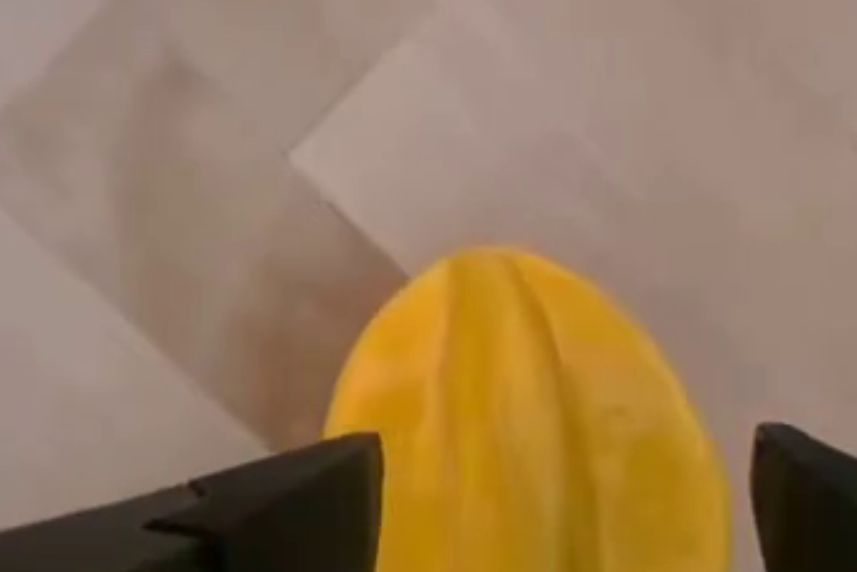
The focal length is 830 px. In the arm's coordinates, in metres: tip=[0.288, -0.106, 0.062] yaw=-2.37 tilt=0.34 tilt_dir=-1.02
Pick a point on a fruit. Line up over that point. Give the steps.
Fruit: at (522, 563)
Spot straight below the gripper: (541, 455)
Gap right in the picture ≈ -0.003 m
Gap up in the picture ≈ -0.016 m
Picture right, in the arm's axes = (cos(yaw), sin(yaw)) = (cos(-2.37), sin(-2.37)) = (-0.717, -0.697)
Picture up, in the arm's axes = (-sin(yaw), cos(yaw)) = (0.697, -0.717)
Move = gap right * picture right + gap up * picture up = -0.003 * (-0.717, -0.697) + (-0.016) * (0.697, -0.717) = (-0.009, 0.014) m
New position = tip + move = (0.288, -0.106) + (-0.009, 0.014) = (0.279, -0.092) m
Distance to move = sqrt((-0.009)^2 + 0.014^2) = 0.017 m
Lined up already (within 0.02 m)? 0.017 < 0.02, so yes
